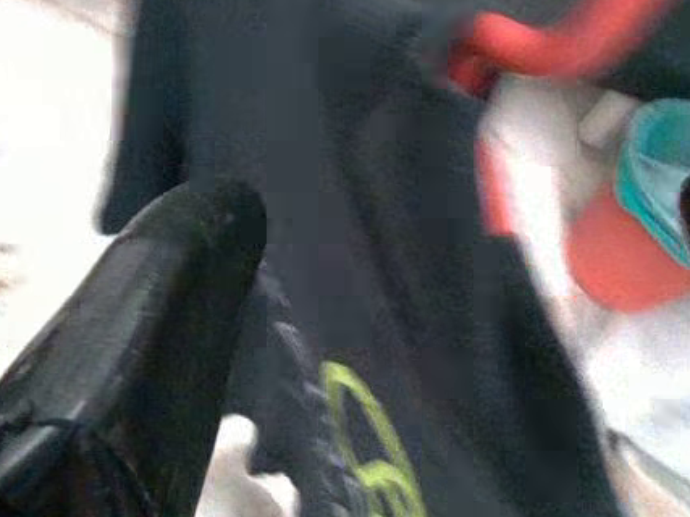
Between the surface at (x=20, y=204) and the surface at (x=125, y=317), the one that comes first in depth is the surface at (x=125, y=317).
From the surface at (x=125, y=317) to the surface at (x=47, y=265) it is 938 millimetres.
Relative to the camera, the surface at (x=165, y=470) sits at a depth of 67 millimetres.
The camera depth at the surface at (x=110, y=294) is 66 millimetres.
Checking the surface at (x=243, y=514) against the surface at (x=28, y=170), the one with less depth is the surface at (x=243, y=514).
From the surface at (x=243, y=514) to the surface at (x=165, y=470) it is 823 millimetres.
Relative to the camera, the surface at (x=47, y=265) sits at a depth of 917 millimetres.
